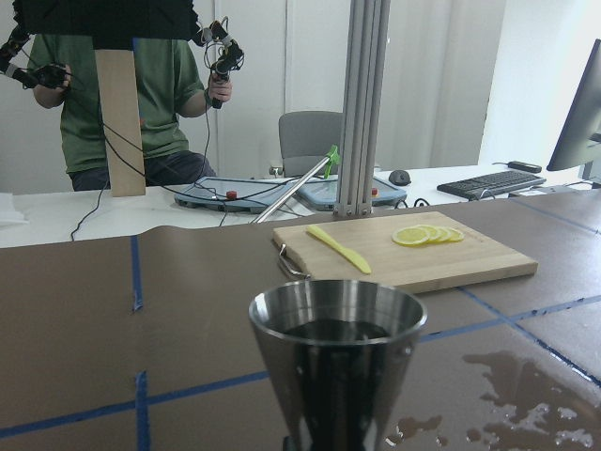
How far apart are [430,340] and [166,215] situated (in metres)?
0.826

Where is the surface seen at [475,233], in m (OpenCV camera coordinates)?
(0.290, 0.009, 0.726)

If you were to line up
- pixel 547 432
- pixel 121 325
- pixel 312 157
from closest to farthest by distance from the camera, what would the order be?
pixel 547 432 → pixel 121 325 → pixel 312 157

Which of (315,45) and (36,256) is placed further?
(315,45)

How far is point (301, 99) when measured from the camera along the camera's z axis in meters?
2.752

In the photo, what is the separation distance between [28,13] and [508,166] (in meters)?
1.744

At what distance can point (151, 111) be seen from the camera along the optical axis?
157.5 centimetres

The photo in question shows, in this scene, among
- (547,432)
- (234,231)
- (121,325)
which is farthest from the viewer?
(234,231)

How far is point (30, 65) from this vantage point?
1.502 metres

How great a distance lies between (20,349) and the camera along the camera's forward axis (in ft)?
1.405

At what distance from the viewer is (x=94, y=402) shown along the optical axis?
0.366 metres

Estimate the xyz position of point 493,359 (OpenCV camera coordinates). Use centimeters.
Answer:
(19.3, 13.2, 43.7)

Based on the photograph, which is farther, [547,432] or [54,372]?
[54,372]

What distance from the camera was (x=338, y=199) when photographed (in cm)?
82.6

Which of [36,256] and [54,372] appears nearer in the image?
[54,372]

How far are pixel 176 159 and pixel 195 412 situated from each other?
4.285 feet

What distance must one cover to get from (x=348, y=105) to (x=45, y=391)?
60.0 cm

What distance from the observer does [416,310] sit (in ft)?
0.648

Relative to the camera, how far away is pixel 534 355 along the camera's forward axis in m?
0.446

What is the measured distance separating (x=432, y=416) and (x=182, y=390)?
21.5 centimetres

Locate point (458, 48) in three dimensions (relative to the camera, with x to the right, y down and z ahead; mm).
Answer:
(930, -1060, 2575)

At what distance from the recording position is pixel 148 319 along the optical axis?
0.485 meters

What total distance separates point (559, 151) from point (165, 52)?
1.298 m
